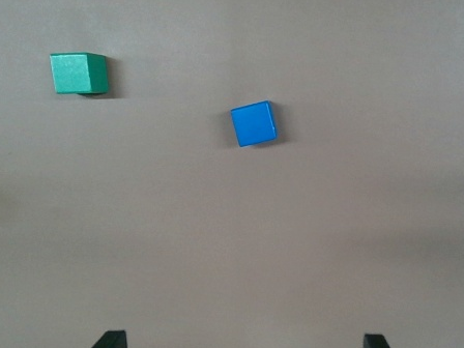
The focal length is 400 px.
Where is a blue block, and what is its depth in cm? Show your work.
Position in the image: (254, 121)
Edges: (249, 104), (259, 142)
Apparent span = sqrt((259 - 249)^2 + (142 - 104)^2) = 39 px
Physical span: about 5.0 cm
Distance = focal length * physical span / apparent span = 400 * 5.0 / 39 = 51.3 cm
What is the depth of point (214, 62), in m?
0.54
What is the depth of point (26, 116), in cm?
56.9
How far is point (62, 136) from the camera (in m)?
0.57
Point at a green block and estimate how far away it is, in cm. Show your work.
Position in the image: (79, 73)
Edges: (79, 53), (79, 93)
Apparent span = 93 - 53 = 40 px
Physical span: about 4.9 cm
Distance = focal length * physical span / apparent span = 400 * 4.9 / 40 = 49.0 cm
